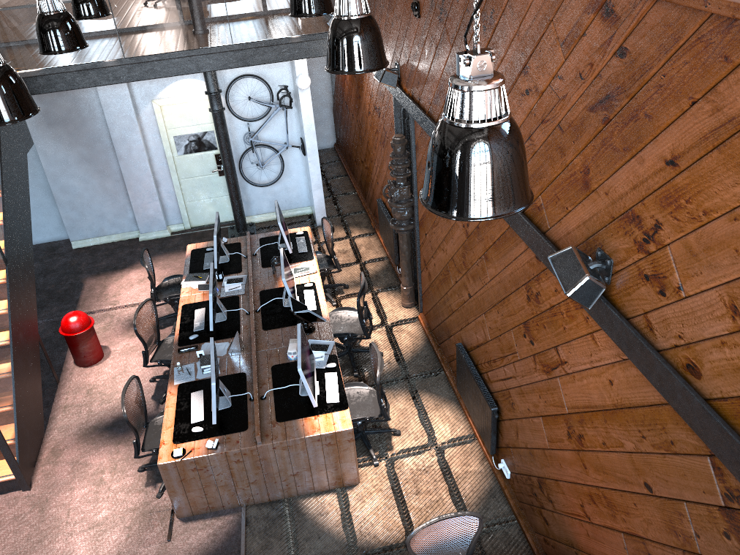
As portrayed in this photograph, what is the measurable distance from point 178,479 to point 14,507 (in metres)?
1.87

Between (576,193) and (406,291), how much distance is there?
4916 millimetres

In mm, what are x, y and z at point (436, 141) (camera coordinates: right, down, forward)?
(248, -510, 2433)

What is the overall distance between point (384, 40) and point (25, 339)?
532cm

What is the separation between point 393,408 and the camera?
279 inches

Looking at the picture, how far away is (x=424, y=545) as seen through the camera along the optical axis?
4633 millimetres

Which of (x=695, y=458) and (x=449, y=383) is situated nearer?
(x=695, y=458)

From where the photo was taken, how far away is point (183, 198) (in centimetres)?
1090

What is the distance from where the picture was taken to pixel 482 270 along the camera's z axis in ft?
18.5

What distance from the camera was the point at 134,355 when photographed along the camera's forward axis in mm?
8243

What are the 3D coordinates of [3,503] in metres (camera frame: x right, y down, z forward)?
(-3.61, 2.22, 6.37)

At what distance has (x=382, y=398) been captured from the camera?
20.8 feet

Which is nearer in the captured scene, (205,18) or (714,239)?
(714,239)

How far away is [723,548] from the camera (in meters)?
2.94

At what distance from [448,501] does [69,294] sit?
6.64 metres

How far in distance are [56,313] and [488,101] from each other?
28.1 ft

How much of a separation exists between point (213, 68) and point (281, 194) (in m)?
2.88

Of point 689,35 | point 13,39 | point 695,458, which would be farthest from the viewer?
point 13,39

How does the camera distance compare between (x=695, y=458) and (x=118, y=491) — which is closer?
(x=695, y=458)

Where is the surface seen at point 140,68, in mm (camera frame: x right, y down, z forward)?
(-2997, -2725, 8446)

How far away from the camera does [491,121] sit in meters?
2.33

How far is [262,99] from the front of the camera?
10220 millimetres

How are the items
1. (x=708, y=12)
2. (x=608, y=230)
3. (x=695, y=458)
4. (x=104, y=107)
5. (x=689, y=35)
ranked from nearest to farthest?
1. (x=708, y=12)
2. (x=689, y=35)
3. (x=695, y=458)
4. (x=608, y=230)
5. (x=104, y=107)
